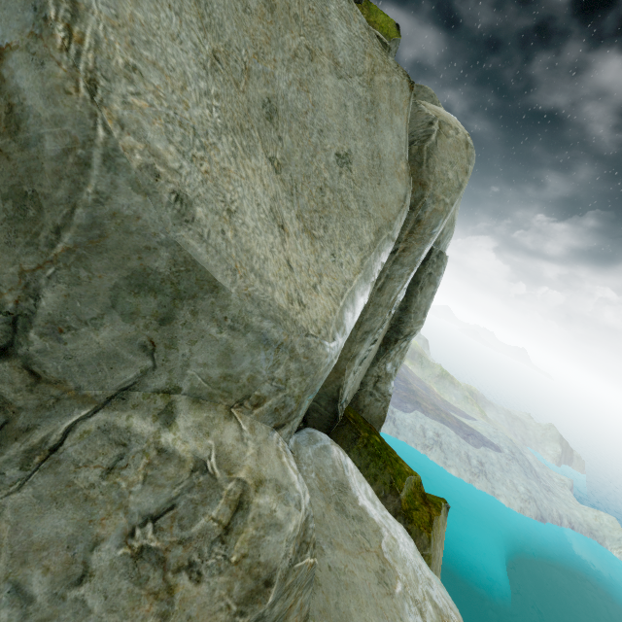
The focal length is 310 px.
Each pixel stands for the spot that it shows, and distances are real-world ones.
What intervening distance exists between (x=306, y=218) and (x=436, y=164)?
3949mm

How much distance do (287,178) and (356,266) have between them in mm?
910

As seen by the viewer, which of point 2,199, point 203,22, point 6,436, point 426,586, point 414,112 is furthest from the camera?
point 414,112

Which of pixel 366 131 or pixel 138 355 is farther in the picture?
pixel 366 131

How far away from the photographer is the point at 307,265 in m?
2.03

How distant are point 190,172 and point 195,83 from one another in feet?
1.58

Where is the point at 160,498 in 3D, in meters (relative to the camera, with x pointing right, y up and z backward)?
(-0.60, -0.75, -1.25)

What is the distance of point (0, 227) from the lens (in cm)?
106

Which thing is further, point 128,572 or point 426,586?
point 426,586

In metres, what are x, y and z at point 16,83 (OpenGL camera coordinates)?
(-0.91, 0.70, -0.96)

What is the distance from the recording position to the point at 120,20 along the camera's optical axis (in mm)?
1066

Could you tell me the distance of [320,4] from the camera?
2432 mm

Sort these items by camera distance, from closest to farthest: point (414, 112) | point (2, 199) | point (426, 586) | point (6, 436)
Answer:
point (2, 199), point (6, 436), point (426, 586), point (414, 112)

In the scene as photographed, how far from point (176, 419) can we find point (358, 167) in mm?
2658

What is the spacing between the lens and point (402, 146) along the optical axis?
3.55 m

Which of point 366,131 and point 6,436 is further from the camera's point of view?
point 366,131

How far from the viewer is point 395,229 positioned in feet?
11.2

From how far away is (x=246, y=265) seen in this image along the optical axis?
147cm

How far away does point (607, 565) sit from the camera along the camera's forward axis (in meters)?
45.5

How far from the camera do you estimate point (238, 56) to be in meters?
1.79

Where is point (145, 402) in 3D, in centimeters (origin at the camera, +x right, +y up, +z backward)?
(-71, -39, -133)

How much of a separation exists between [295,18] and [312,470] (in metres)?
3.95

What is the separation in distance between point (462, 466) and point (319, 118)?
54.7 m
